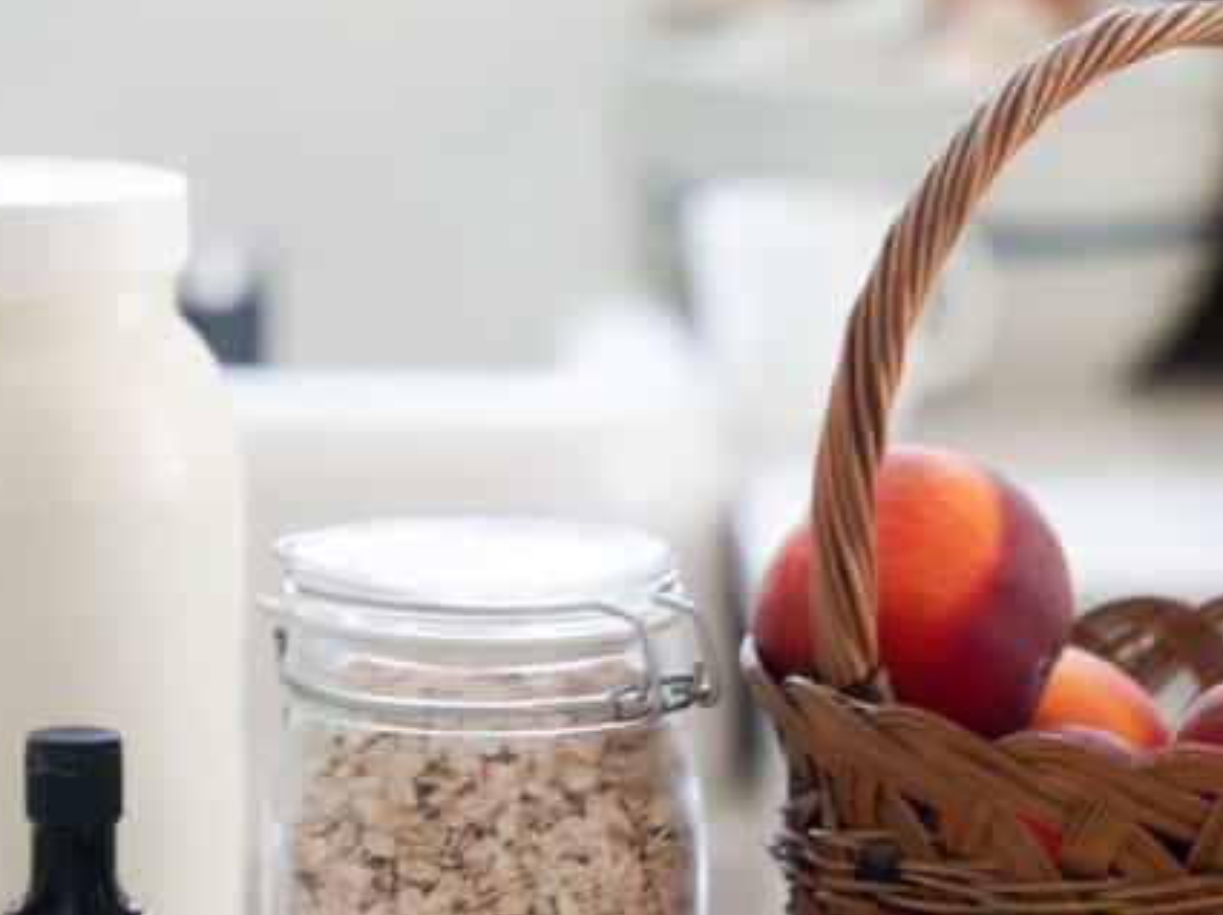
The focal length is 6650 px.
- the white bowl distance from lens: 2.7 meters.
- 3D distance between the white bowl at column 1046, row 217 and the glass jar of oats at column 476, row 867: 1.3 meters.
